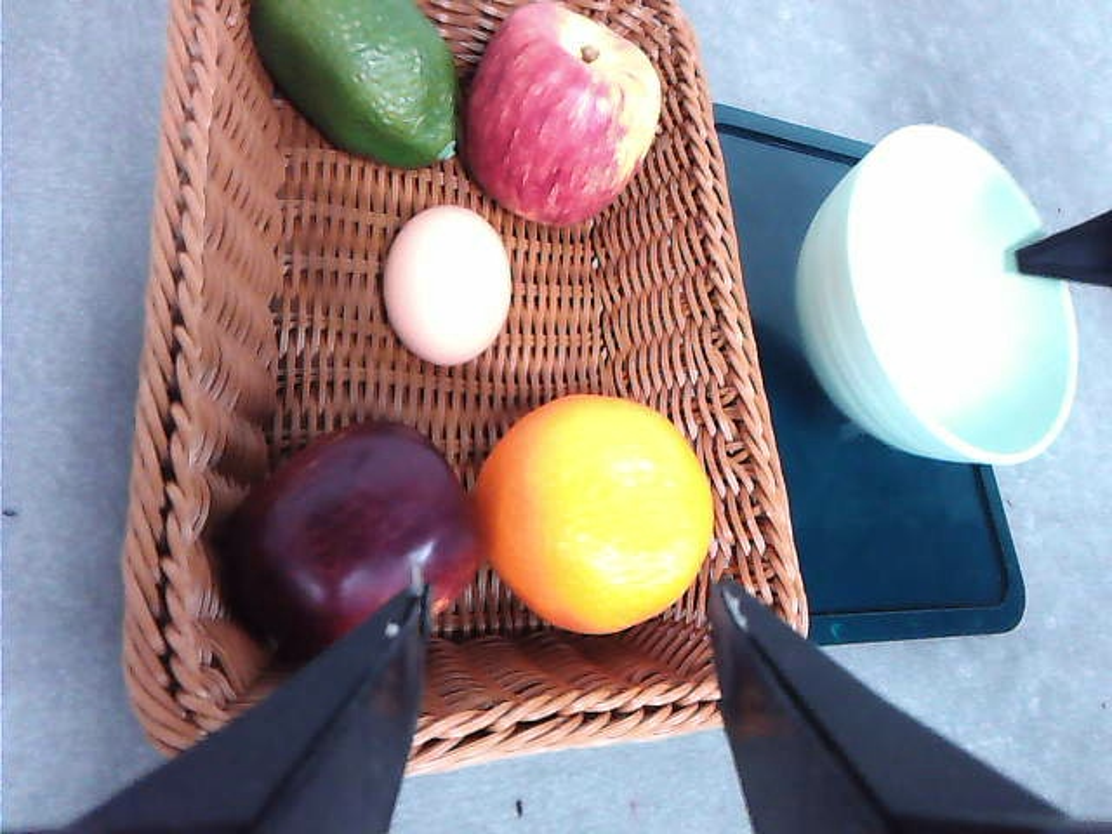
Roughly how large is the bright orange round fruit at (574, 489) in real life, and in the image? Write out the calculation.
Real size ≈ 7.4 cm
Opposite edges: (513, 428), (680, 595)
Size in the image = √((680 - 513)² + (595 - 428)²) = 236 px
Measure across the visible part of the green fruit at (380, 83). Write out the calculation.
Real size ≈ 6.3 cm
Opposite edges: (278, 83), (456, 83)
Size in the image = 456 - 278 = 178 px
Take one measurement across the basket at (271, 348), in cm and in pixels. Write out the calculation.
Real size ≈ 19.8 cm
Opposite edges: (139, 385), (761, 385)
Size in the image = 761 - 139 = 622 px
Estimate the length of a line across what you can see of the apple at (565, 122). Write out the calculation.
Real size ≈ 6.7 cm
Opposite edges: (475, 77), (639, 160)
Size in the image = √((639 - 475)² + (160 - 77)²) = 184 px
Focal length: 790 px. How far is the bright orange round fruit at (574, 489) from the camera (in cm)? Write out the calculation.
Depth = focal length · real size / size in the image = 790 · 7.4 / 236 = 24.8 cm
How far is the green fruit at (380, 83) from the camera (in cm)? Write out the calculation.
Depth = focal length · real size / size in the image = 790 · 6.3 / 178 = 28.0 cm
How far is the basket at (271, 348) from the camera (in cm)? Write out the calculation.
Depth = focal length · real size / size in the image = 790 · 19.8 / 622 = 25.1 cm
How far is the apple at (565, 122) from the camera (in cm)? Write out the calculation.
Depth = focal length · real size / size in the image = 790 · 6.7 / 184 = 28.8 cm
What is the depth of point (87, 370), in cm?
25.5
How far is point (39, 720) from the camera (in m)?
0.22
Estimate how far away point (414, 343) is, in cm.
26.9
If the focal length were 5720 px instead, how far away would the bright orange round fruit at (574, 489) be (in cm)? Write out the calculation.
Depth = focal length · real size / size in the image = 5720 · 7.4 / 236 = 179.4 cm
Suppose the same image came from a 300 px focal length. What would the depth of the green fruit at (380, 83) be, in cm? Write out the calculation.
Depth = focal length · real size / size in the image = 300 · 6.3 / 178 = 10.6 cm
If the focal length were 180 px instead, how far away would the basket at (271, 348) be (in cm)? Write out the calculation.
Depth = focal length · real size / size in the image = 180 · 19.8 / 622 = 5.7 cm
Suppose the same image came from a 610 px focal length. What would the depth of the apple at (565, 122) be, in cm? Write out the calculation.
Depth = focal length · real size / size in the image = 610 · 6.7 / 184 = 22.2 cm
